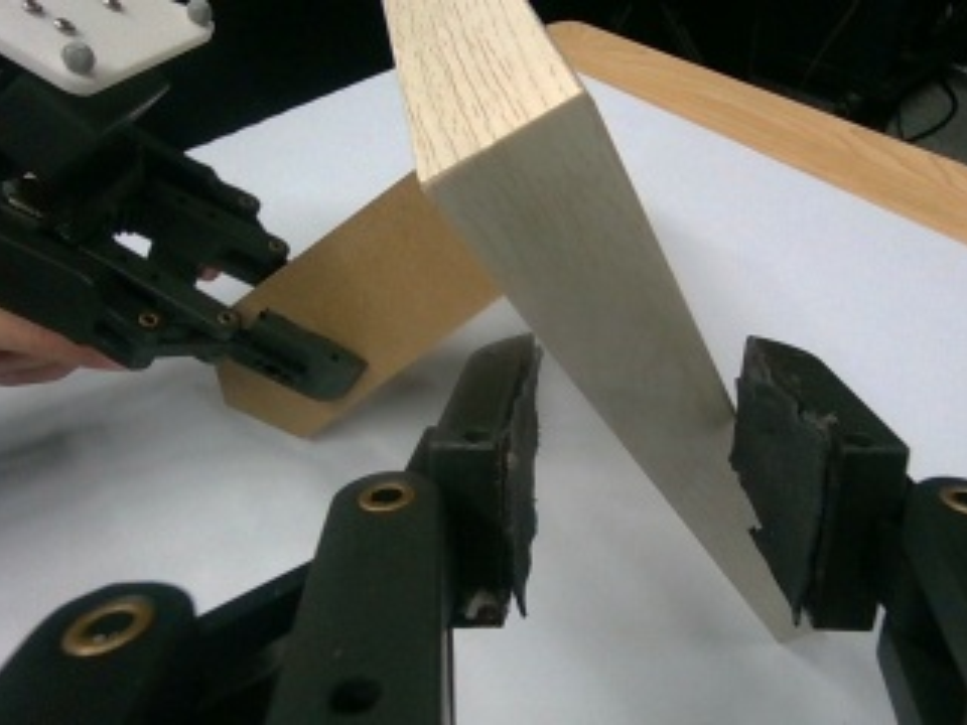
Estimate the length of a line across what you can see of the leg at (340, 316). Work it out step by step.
Real size ≈ 5.2 cm
Edge pixels: (296, 257), (387, 378)
Size in pixels = √((387 - 296)² + (378 - 257)²) = 151 px
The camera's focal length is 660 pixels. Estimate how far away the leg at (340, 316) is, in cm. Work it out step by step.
Depth = focal length × real size / size in pixels = 660 × 5.2 / 151 = 22.7 cm
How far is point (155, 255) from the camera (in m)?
0.25
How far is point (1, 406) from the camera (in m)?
0.32
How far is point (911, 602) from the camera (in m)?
0.07
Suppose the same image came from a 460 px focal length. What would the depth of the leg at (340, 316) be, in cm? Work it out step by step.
Depth = focal length × real size / size in pixels = 460 × 5.2 / 151 = 15.8 cm
